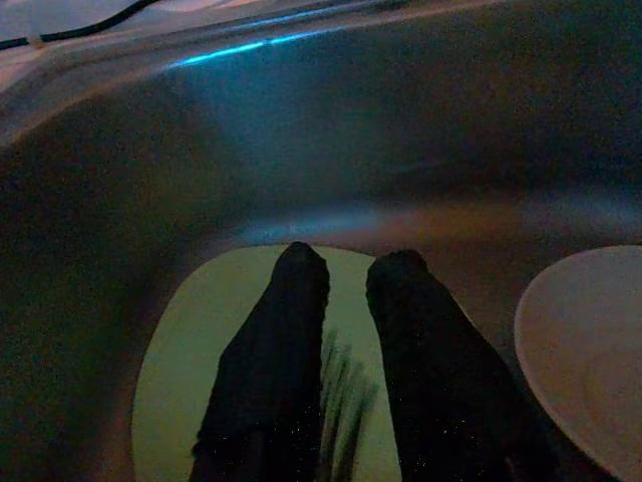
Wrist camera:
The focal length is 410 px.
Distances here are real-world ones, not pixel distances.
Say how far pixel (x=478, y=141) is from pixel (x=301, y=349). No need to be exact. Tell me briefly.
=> Somewhere around 10 in.
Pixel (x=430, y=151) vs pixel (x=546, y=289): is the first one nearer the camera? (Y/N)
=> N
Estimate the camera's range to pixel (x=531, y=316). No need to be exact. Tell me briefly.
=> Roughly 9 in.
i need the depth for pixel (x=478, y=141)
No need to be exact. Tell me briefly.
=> Roughly 11 in from the viewpoint.
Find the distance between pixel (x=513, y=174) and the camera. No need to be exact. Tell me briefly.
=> Depth: 12 in.
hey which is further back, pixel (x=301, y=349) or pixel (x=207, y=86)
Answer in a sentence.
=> Pixel (x=207, y=86) is further away.
